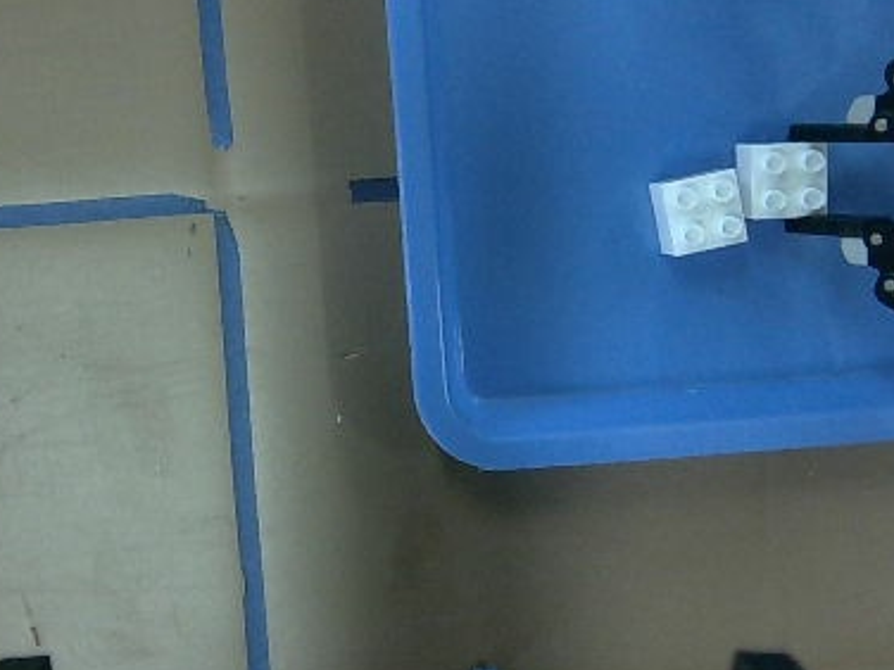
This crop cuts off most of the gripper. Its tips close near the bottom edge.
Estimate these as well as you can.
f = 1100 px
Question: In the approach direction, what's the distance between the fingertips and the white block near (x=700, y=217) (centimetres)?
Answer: 32.1cm

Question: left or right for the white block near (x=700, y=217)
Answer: Right

